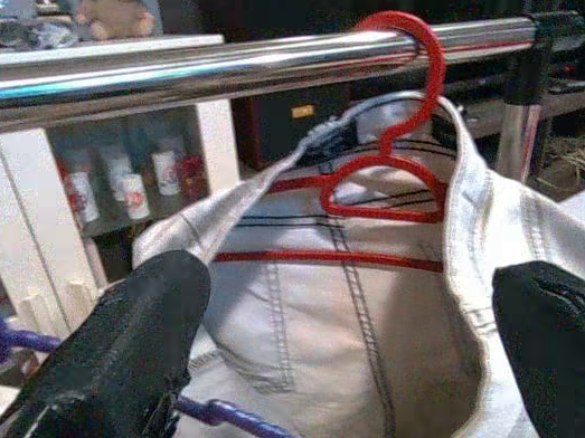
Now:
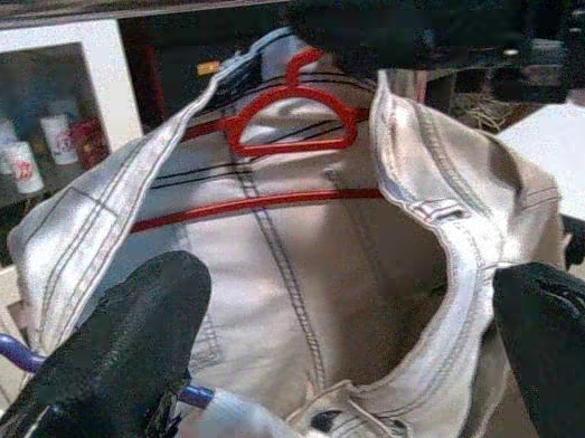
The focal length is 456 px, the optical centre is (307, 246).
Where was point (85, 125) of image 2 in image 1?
[189, 161]
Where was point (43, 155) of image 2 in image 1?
[151, 186]
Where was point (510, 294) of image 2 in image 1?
on the gripper
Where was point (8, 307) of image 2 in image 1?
hidden
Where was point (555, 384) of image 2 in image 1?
on the gripper
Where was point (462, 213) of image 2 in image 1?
hidden
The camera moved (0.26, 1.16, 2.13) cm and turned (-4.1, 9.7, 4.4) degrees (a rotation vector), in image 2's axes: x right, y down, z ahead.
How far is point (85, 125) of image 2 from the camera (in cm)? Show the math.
Match in image 1: (189, 161)
Lens distortion: small
With the camera's turn undone = (189, 161) rotated by (4.1, -9.7, -4.4) degrees = (91, 133)
Shift in y = 133 - 125 = 8 px, too small to triangulate
Depth by eye ≈ 75.7 cm
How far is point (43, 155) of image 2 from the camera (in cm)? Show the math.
Match in image 1: (151, 186)
Lens distortion: small
With the camera's turn undone = (151, 186) rotated by (4.1, -9.7, -4.4) degrees = (50, 163)
Shift in y = 163 - 155 = 8 px, too small to triangulate
Depth by eye ≈ 78.3 cm
